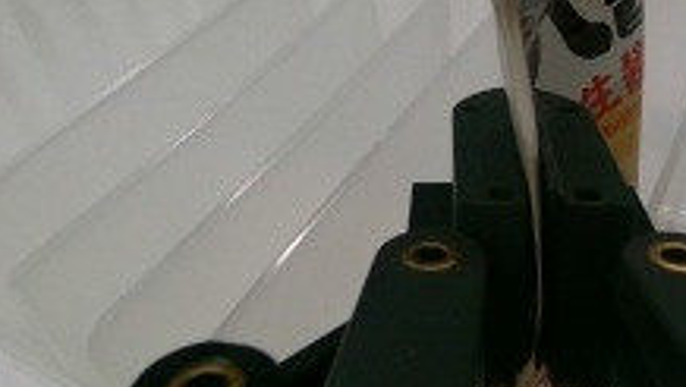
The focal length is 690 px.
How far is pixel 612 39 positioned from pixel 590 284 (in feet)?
0.131

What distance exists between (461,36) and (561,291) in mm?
127

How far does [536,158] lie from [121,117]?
122mm

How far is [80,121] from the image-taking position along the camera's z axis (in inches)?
6.83

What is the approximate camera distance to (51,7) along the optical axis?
195 millimetres

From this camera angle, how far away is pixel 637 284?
63mm

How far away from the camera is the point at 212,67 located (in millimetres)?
194

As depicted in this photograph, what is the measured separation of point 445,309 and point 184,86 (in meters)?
0.141

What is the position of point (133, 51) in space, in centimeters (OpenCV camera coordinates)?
(-6.1, -4.3, 21.3)

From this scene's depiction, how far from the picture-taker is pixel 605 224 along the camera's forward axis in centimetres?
7.4

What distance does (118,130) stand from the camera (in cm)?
17.7

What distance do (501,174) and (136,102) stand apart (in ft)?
0.402

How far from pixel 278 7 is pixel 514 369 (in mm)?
154

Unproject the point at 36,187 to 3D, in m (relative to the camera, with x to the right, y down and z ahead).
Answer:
(-0.068, -0.002, 0.167)

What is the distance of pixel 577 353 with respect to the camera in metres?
0.079

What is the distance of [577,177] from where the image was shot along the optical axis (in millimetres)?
79

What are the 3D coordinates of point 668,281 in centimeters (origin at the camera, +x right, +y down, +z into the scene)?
(3.1, 0.9, 6.3)

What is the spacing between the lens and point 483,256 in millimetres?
69
